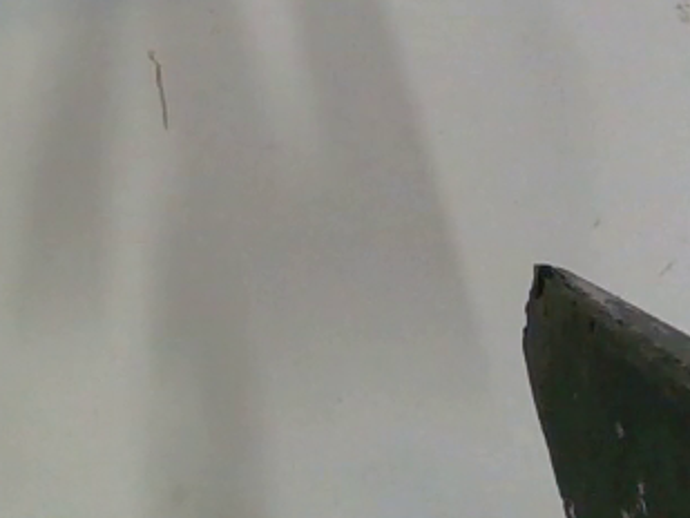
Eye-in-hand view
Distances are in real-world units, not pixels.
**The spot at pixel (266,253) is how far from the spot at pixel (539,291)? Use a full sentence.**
The actual distance between the spot at pixel (539,291) and the spot at pixel (266,253) is close to 0.099 m.

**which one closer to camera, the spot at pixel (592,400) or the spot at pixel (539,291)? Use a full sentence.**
Measured from the camera, the closer of the spot at pixel (592,400) and the spot at pixel (539,291) is the spot at pixel (592,400).

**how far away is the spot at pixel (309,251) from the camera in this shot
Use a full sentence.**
The camera is separated from the spot at pixel (309,251) by 0.235 m.

